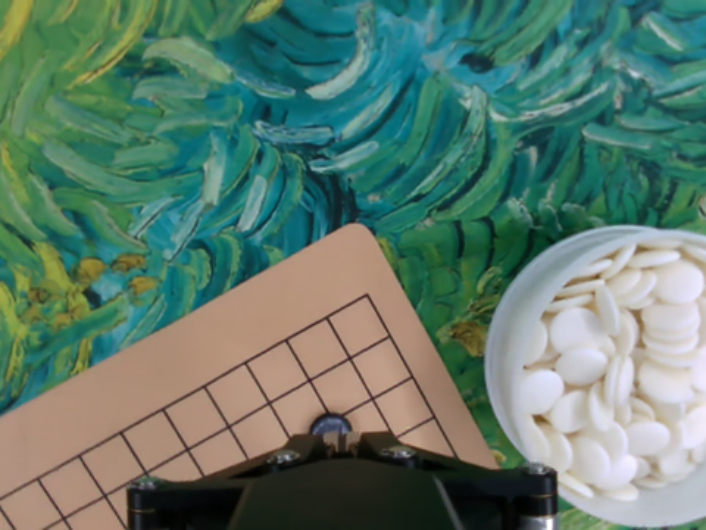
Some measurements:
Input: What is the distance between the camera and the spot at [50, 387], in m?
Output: 0.316
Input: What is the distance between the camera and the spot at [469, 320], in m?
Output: 0.333
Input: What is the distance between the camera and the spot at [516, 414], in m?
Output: 0.288
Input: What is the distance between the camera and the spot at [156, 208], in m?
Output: 0.312
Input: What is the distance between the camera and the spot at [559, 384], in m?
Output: 0.290
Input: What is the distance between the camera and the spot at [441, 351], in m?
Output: 0.333
